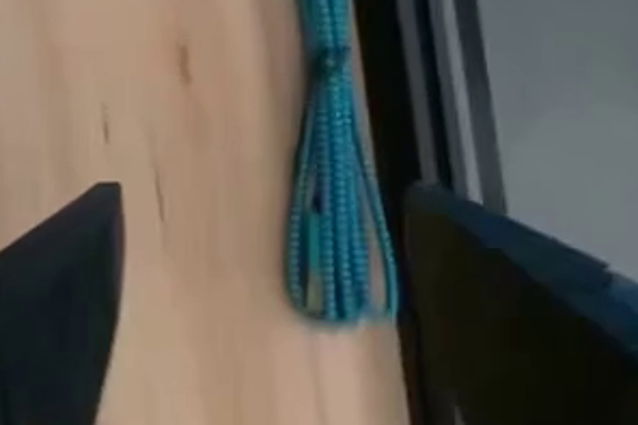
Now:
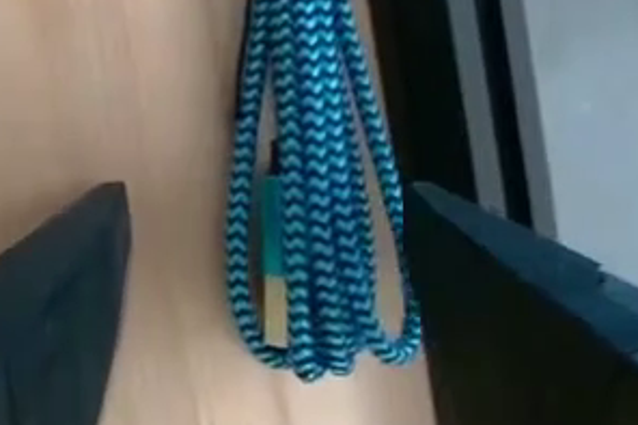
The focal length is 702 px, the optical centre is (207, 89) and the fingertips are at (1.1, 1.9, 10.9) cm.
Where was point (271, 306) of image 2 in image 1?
[312, 287]
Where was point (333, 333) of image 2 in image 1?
[347, 303]
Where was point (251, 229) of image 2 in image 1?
[301, 244]
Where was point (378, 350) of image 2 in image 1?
[371, 315]
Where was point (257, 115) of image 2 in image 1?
[307, 179]
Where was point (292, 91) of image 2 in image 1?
[328, 168]
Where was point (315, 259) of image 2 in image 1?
[339, 261]
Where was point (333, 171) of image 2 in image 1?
[349, 212]
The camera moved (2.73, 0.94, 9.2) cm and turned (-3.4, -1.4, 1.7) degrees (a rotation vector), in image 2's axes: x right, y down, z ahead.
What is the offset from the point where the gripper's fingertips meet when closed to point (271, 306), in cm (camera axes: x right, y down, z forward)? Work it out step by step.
In image 1: (312, 287)
Lens distortion: small
With the camera's turn undone = (312, 287) rotated by (3.4, 1.4, -1.7) degrees = (333, 240)
Parallax in y = 240 − 306 = -66 px
Pixels from centre = 240 − 89 = 151 px
Depth = (focal length × move down − pixels from centre × move ahead) ÷ parallax = (702 × 0.94 − 151 × 9.2) ÷ (-66) = (659.88 − 1389.2) ÷ (-66) = -729.32 ÷ (-66) = 11.1 cm
Right of the camera = (x − centre x) × depth ÷ focal length = (271 − 207) × 11.1 ÷ 702 = 1.0 cm
Down from the camera = (y − centre y) × depth ÷ focal length = (306 − 89) × 11.1 ÷ 702 = 3.4 cm
From the fingertips = (right, down, depth) − fingertips = (1.0, 3.4, 11.1) − (1.1, 1.9, 10.9) = (-0.1, 1.5, 0.2) cm
Between the fingers? maybe
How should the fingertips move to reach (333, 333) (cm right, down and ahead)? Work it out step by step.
In image 1: (347, 303)
Lens distortion: small
With the camera's turn undone = (347, 303) rotated by (3.4, 1.4, -1.7) degrees = (368, 255)
Parallax in y = 255 − 333 = -78 px
Pixels from centre = 255 − 89 = 166 px
Depth = (focal length × move down − pixels from centre × move ahead) ÷ parallax = (702 × 0.94 − 166 × 9.2) ÷ (-78) = (659.88 − 1527.2) ÷ (-78) = -867.32 ÷ (-78) = 11.1 cm
Right of the camera = (x − centre x) × depth ÷ focal length = (333 − 207) × 11.1 ÷ 702 = 2.0 cm
Down from the camera = (y − centre y) × depth ÷ focal length = (333 − 89) × 11.1 ÷ 702 = 3.9 cm
From the fingertips = (right, down, depth) − fingertips = (2.0, 3.9, 11.1) − (1.1, 1.9, 10.9) = (0.9, 2.0, 0.2) cm
Between the fingers? no
